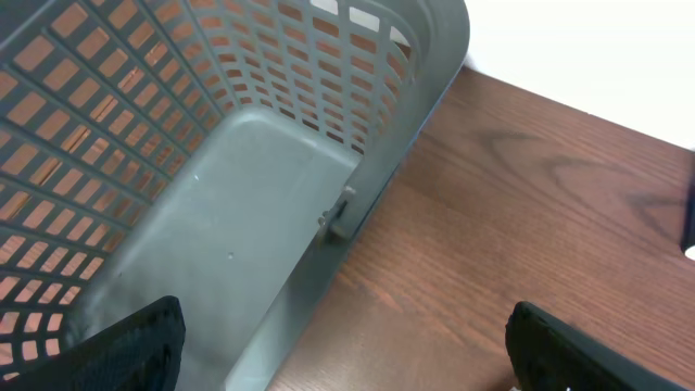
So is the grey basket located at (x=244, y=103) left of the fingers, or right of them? left
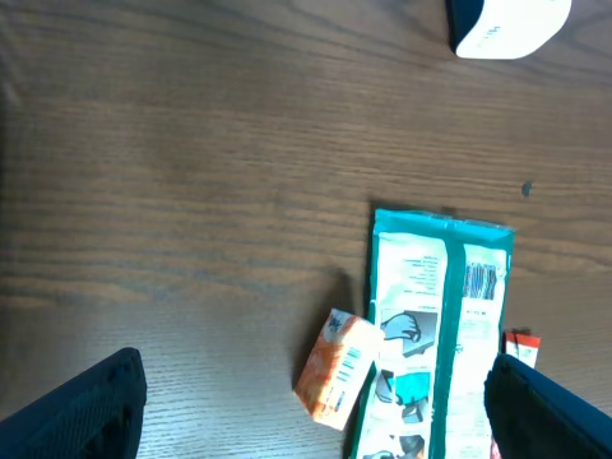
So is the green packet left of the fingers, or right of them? right
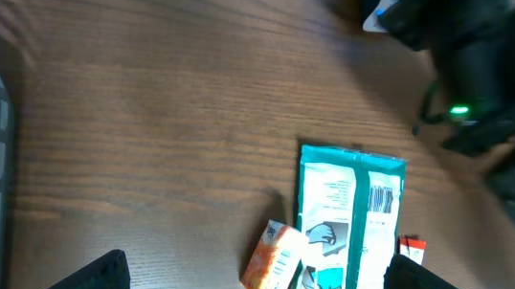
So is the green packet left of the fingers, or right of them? right
